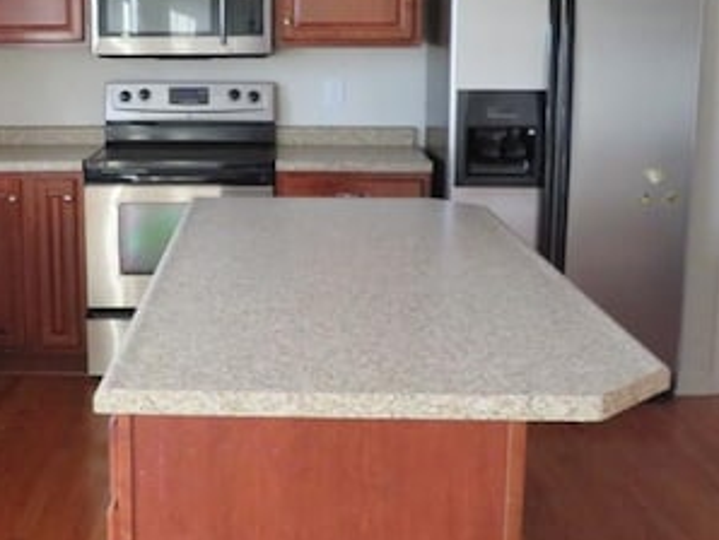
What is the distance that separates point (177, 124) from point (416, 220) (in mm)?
1898

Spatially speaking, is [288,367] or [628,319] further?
[628,319]

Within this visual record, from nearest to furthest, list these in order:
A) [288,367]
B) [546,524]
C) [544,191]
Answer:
[288,367] < [546,524] < [544,191]

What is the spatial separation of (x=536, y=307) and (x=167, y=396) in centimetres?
79

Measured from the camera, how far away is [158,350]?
1652 millimetres

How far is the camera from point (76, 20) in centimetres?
404

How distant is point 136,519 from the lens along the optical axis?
1584mm

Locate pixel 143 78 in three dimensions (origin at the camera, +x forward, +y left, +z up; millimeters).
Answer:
(4388, 955, 850)

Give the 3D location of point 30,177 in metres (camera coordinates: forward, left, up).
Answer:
(3.91, 1.31, 0.37)

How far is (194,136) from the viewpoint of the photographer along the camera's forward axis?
14.4 feet

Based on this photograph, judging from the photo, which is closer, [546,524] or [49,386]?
[546,524]

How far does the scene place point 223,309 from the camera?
6.25 ft

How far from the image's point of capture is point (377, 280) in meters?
2.16

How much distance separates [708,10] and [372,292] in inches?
98.1

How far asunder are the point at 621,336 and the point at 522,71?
211 cm

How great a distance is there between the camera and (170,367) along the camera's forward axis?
5.17 ft

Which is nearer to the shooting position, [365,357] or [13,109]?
[365,357]

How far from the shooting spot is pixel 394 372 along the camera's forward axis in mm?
1600

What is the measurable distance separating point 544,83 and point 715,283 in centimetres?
108

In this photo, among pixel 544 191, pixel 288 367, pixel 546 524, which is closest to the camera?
pixel 288 367

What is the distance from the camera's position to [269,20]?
406 centimetres

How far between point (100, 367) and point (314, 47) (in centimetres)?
160

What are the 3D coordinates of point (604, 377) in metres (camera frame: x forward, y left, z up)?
(1.61, -0.36, -0.16)
